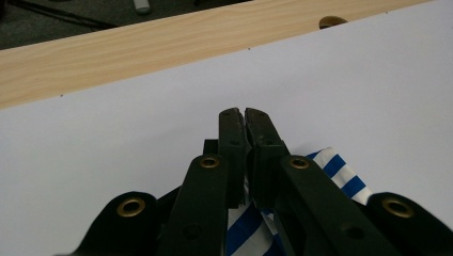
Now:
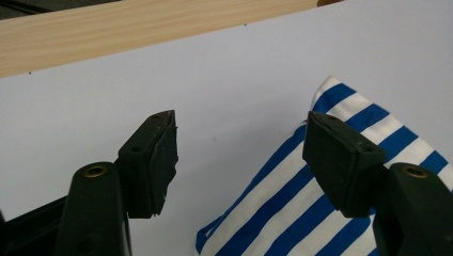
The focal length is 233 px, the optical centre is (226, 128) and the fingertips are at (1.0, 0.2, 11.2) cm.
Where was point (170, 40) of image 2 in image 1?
[181, 61]
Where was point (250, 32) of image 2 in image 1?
[254, 56]
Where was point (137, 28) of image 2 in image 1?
[152, 50]
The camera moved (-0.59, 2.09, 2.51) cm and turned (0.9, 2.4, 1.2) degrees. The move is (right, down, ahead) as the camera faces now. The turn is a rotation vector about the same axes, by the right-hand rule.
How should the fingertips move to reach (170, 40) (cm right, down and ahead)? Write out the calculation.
In image 1: (181, 61)
Lens distortion: small
Corrected for the turn = (181, 61) rotated by (-0.9, -2.4, -1.2) degrees = (170, 65)
Shift in y = 65 - 40 = 25 px
Pixels from centre = 65 - 128 = -63 px
Depth = (focal length * move down - pixels from centre * move ahead) / shift = (233 * 2.09 - (-63) * 2.51) / 25 = (486.97 - (-158.13)) / 25 = 645.1 / 25 = 25.8 cm
Right of the camera ≈ -6.3 cm
Down from the camera ≈ -9.9 cm
Offset = (right, down, depth) - fingertips = (-6.3, -9.9, 25.8) - (1.0, 0.2, 11.2) = (-7.3, -10.1, 14.6) cm
If I closed now, would that point be between the fingertips? no
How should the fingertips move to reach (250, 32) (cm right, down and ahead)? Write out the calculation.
In image 1: (254, 56)
Lens distortion: small
Corrected for the turn = (254, 56) rotated by (-0.9, -2.4, -1.2) degrees = (243, 60)
Shift in y = 60 - 32 = 28 px
Pixels from centre = 60 - 128 = -68 px
Depth = (focal length * move down - pixels from centre * move ahead) / shift = (233 * 2.09 - (-68) * 2.51) / 28 = (486.97 - (-170.68)) / 28 = 657.65 / 28 = 23.5 cm
Right of the camera = (x - centre x) * depth / focal length = (250 - 226) * 23.5 / 233 = 2.4 cm
Down from the camera = (y - centre y) * depth / focal length = (32 - 128) * 23.5 / 233 = -9.7 cm
Offset = (right, down, depth) - fingertips = (2.4, -9.7, 23.5) - (1.0, 0.2, 11.2) = (1.4, -9.9, 12.3) cm
If I closed now, would that point be between the fingertips? no
